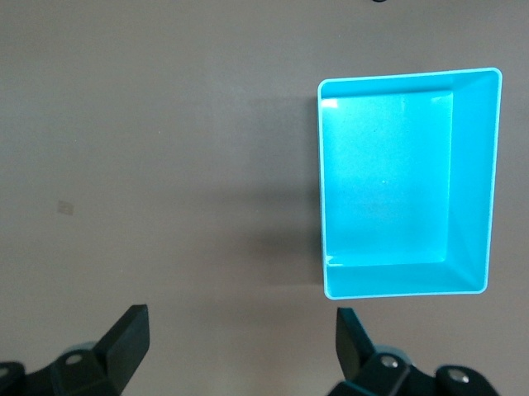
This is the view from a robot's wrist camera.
tool tip to the box at pixel x=384, y=181 (inches): 17.6
